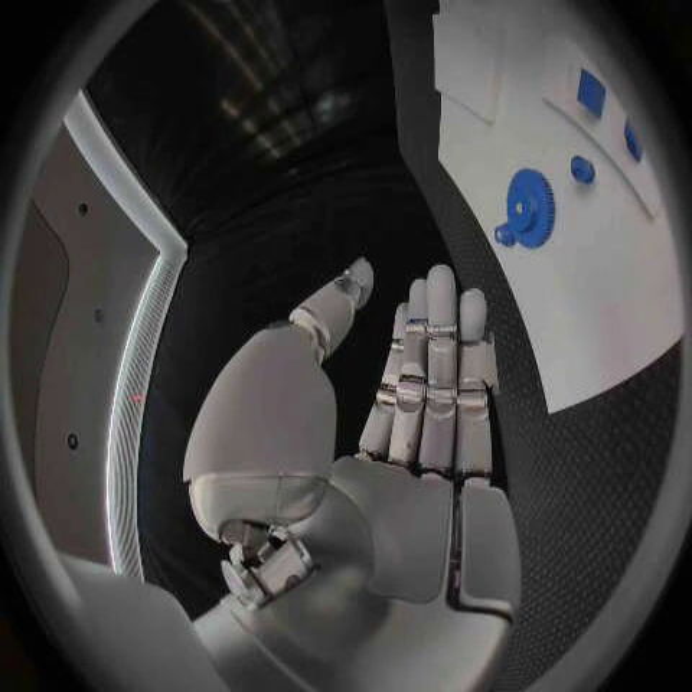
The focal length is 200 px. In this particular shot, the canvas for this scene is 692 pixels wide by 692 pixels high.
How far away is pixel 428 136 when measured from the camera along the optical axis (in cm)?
31.2

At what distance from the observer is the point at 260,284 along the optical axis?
96.4 centimetres

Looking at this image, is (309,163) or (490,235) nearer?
(490,235)

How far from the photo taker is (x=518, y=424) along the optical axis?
0.668ft

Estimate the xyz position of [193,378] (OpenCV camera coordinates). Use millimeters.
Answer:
(-894, 142, 926)

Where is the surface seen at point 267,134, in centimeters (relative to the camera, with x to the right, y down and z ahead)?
(-48.1, -99.7, 84.3)

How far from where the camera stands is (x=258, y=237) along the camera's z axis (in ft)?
3.546

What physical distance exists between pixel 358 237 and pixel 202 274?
1123mm

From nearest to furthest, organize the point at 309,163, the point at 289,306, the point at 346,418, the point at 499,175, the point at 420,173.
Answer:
1. the point at 499,175
2. the point at 420,173
3. the point at 346,418
4. the point at 289,306
5. the point at 309,163

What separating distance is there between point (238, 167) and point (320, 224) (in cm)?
70.1

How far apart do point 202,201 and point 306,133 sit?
34.05 inches

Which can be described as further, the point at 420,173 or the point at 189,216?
the point at 189,216

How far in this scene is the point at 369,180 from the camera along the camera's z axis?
3.280 feet

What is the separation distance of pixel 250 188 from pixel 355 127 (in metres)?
0.784

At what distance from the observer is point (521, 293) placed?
175mm

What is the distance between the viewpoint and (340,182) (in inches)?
41.27

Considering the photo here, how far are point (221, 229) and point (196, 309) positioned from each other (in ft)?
1.809

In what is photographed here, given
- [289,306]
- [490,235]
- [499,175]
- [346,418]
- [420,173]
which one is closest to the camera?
[499,175]

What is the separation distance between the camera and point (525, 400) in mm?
187

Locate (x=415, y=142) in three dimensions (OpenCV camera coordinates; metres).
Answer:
(0.170, -0.423, 0.388)

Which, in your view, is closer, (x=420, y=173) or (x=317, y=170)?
(x=420, y=173)

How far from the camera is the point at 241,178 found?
1.037 meters

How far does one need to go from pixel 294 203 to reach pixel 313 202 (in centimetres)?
13.4
